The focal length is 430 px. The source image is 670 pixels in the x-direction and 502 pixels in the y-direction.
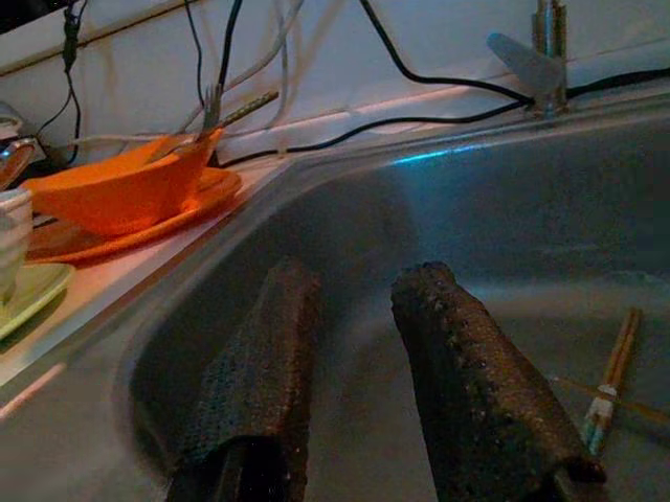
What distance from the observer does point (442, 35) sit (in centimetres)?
40.5

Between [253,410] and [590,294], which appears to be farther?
[590,294]

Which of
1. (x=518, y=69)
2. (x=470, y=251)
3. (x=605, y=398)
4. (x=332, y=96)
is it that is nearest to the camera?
(x=605, y=398)

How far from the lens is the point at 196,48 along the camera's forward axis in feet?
1.590

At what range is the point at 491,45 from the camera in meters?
0.341

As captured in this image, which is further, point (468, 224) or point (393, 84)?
point (393, 84)

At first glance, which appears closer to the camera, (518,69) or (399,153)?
(518,69)

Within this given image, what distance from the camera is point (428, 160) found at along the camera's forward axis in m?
0.385

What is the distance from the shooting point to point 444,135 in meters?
0.396

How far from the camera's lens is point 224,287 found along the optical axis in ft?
0.903

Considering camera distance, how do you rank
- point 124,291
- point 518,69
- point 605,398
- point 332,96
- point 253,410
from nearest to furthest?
point 253,410, point 124,291, point 605,398, point 518,69, point 332,96

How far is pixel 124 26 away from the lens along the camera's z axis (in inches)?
19.96

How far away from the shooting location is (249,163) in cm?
52.7

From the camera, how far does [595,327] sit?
0.357m

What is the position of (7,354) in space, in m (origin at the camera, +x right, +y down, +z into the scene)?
(-0.171, 0.056, 0.218)

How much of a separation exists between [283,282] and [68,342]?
178 mm

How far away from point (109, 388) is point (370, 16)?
0.393 meters

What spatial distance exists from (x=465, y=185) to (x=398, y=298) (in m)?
0.310

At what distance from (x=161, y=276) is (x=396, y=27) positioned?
329 millimetres

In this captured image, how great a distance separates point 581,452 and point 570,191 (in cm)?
35.3

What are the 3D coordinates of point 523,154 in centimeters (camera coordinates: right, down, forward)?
(16.4, -8.0, 35.7)

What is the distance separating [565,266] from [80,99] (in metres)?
0.642

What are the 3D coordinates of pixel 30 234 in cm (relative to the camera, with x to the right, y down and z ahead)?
(-19.4, -0.8, 26.5)
